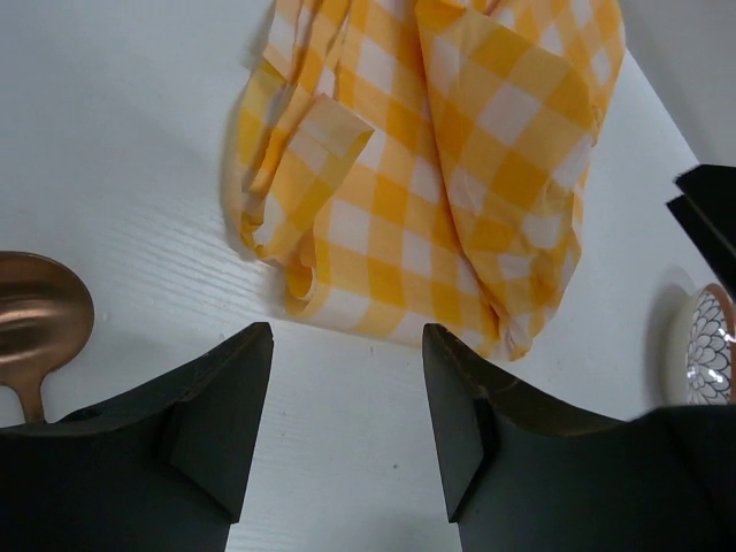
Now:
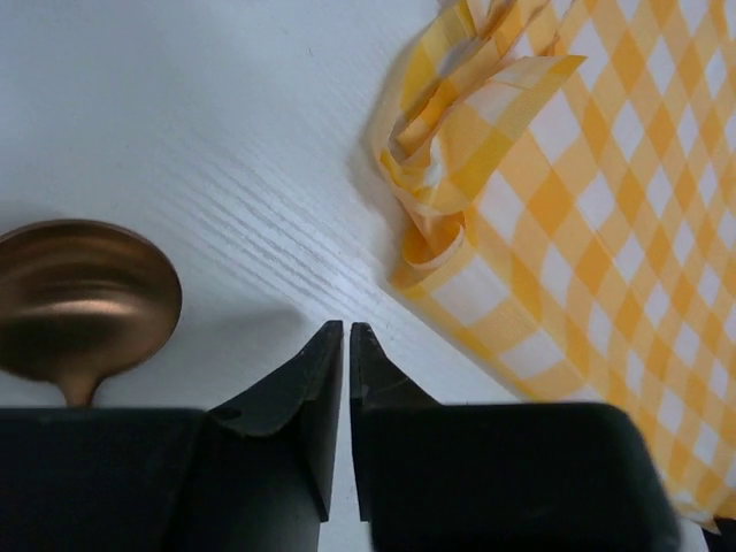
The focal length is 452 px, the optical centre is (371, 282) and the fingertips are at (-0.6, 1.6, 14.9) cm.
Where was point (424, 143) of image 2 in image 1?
[269, 190]
